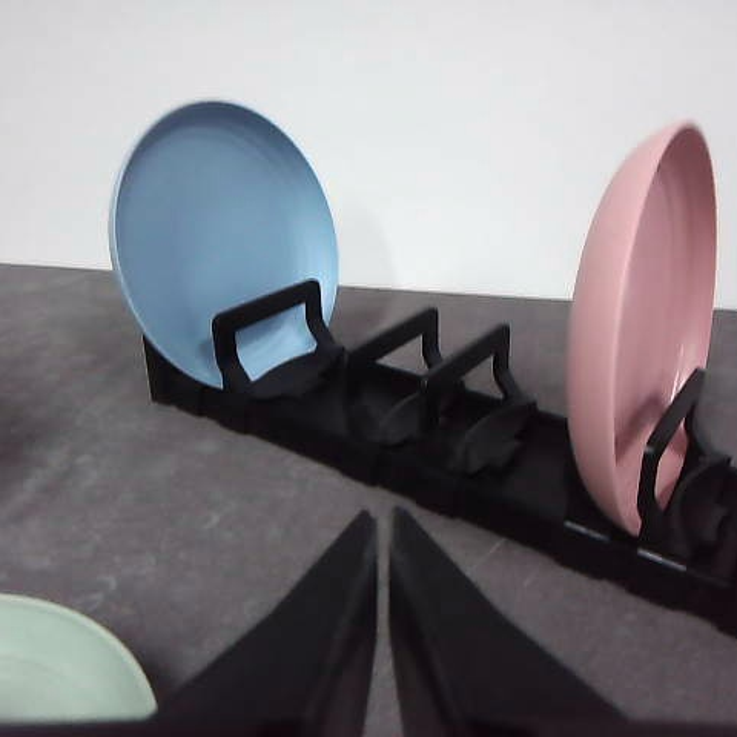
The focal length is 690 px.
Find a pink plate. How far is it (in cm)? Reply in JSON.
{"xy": [645, 284], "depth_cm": 37.7}
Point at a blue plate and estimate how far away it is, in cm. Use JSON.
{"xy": [221, 221], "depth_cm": 50.1}
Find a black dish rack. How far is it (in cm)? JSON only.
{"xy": [484, 459], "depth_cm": 40.6}
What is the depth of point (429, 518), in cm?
38.4
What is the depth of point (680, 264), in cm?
40.5
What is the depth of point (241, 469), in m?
0.426
